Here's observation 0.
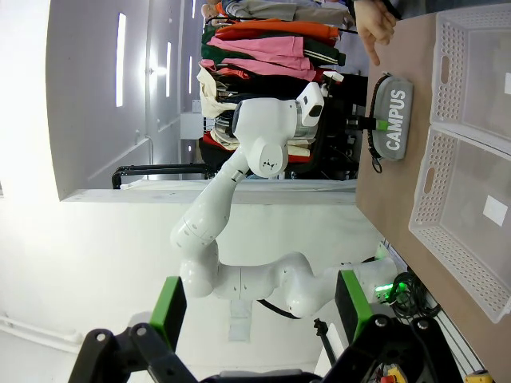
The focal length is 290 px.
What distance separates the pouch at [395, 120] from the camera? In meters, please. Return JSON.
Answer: {"result_m": 0.63}
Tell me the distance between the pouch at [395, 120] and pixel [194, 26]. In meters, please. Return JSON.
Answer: {"result_m": 5.79}
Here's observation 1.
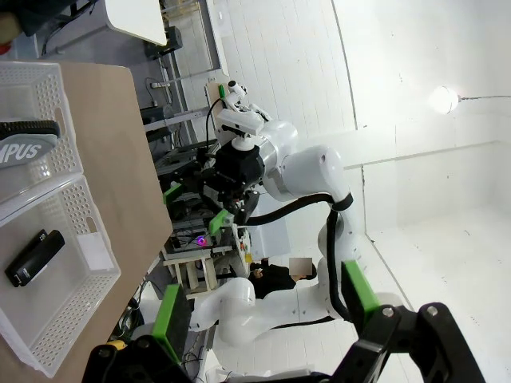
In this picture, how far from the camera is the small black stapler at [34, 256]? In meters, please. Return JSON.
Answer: {"result_m": 0.34}
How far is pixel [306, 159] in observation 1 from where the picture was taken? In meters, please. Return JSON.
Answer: {"result_m": 0.56}
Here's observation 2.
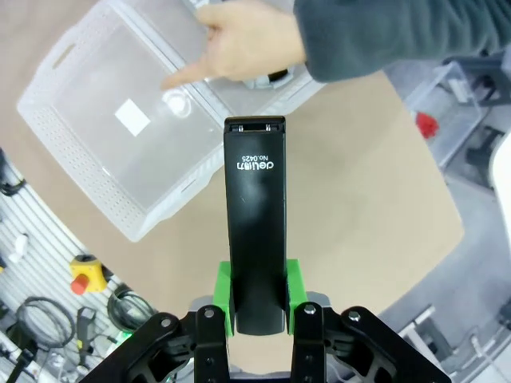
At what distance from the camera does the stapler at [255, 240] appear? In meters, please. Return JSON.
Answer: {"result_m": 0.12}
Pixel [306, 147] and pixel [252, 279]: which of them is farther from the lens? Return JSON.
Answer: {"result": "pixel [306, 147]"}
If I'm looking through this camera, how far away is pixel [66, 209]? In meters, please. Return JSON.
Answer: {"result_m": 0.44}
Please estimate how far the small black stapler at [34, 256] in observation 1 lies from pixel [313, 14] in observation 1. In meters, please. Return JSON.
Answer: {"result_m": 3.79}
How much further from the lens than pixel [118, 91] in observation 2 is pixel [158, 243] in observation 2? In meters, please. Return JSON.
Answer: {"result_m": 0.08}
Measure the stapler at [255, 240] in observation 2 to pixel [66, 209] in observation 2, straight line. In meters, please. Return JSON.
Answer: {"result_m": 0.46}
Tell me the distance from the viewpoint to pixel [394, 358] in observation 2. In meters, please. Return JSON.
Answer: {"result_m": 0.08}
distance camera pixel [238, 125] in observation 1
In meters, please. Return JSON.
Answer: {"result_m": 0.45}
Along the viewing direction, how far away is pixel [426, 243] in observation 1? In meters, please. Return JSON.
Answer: {"result_m": 3.65}
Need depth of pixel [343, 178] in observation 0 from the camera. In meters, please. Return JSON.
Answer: {"result_m": 2.64}
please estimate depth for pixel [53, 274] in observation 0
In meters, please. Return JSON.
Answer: {"result_m": 1.94}
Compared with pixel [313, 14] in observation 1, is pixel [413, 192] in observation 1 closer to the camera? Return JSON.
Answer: {"result": false}
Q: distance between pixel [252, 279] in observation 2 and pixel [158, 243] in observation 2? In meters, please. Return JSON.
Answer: {"result_m": 0.39}
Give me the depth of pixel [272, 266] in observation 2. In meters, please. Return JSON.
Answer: {"result_m": 0.13}
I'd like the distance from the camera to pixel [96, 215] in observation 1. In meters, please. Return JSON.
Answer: {"result_m": 0.49}
